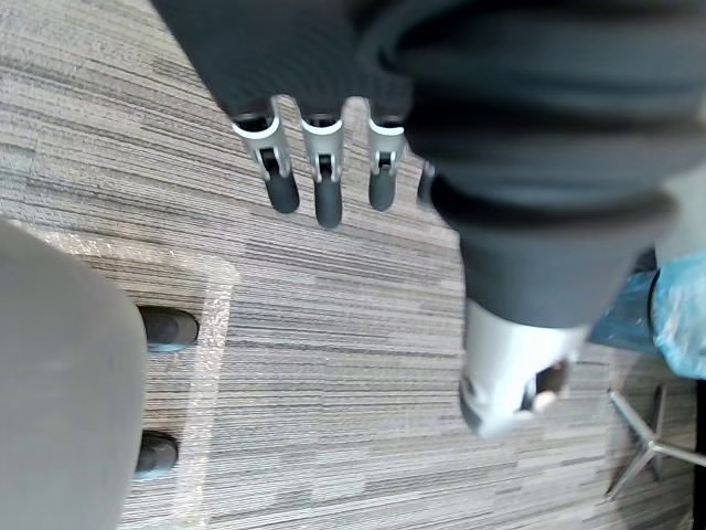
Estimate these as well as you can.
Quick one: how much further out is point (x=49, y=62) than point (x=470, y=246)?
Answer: Around 0.383 m deeper.
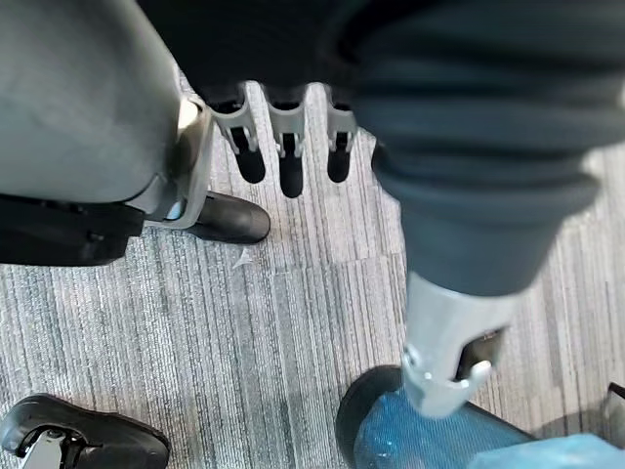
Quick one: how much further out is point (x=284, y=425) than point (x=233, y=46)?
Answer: Around 0.387 m deeper.
